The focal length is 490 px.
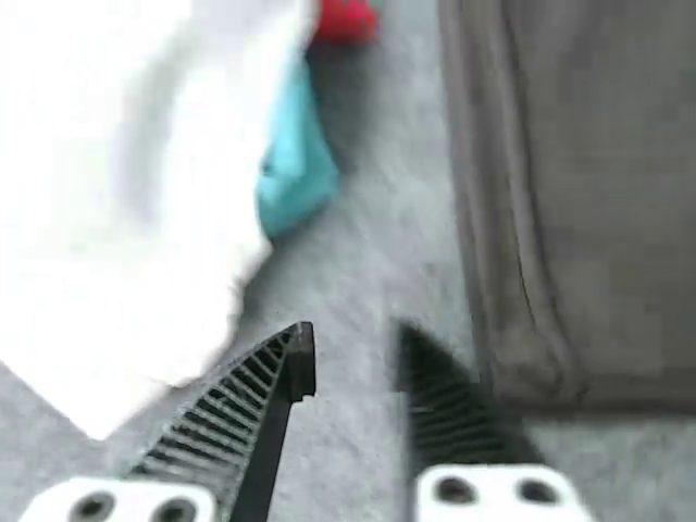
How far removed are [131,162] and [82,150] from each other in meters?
0.01

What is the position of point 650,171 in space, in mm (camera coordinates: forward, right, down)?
(143, 91, -25)

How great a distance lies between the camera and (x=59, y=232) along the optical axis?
152 millimetres

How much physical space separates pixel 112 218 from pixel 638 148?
0.16 meters

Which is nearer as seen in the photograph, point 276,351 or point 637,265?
point 276,351

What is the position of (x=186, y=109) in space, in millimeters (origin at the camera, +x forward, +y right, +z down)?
(147, -44, -44)

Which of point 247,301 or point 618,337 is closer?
point 618,337

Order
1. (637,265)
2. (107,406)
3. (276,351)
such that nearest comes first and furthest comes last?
(276,351)
(637,265)
(107,406)

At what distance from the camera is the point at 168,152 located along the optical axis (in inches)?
5.91

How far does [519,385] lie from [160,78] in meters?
0.14

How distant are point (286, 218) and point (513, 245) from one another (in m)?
0.07

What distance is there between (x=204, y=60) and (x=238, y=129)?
0.02 metres

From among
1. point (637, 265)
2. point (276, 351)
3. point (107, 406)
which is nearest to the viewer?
point (276, 351)

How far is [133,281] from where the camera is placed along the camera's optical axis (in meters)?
0.16

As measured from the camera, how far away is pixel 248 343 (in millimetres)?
180

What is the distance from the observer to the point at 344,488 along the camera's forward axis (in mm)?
164

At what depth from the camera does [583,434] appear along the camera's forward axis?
0.14 m

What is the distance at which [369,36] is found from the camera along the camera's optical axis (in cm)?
17.3

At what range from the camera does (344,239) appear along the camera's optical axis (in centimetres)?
17.1

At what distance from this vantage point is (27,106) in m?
0.14

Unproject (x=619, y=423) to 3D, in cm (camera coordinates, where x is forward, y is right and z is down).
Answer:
(14.1, 8.0, 4.7)

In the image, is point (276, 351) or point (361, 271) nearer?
point (276, 351)
